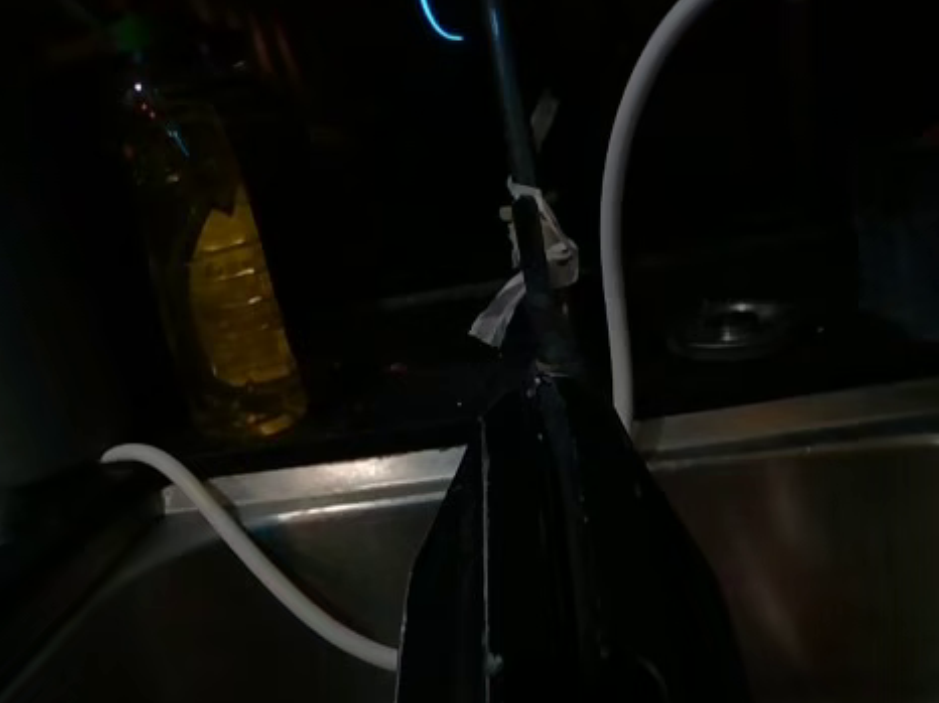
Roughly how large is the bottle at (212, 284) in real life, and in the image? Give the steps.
True size ≈ 23.4 cm
Edge pixels: (148, 60), (256, 436)
Size in pixels = √((256 − 148)² + (436 − 60)²) = 391 px
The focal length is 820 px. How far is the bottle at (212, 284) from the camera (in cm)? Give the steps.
Depth = focal length × true size ÷ size in pixels = 820 × 23.4 ÷ 391 = 49.1 cm
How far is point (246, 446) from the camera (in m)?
0.51
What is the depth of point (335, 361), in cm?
55.7
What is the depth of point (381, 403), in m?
0.52
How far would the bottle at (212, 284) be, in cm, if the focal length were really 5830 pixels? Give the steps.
Depth = focal length × true size ÷ size in pixels = 5830 × 23.4 ÷ 391 = 348.9 cm
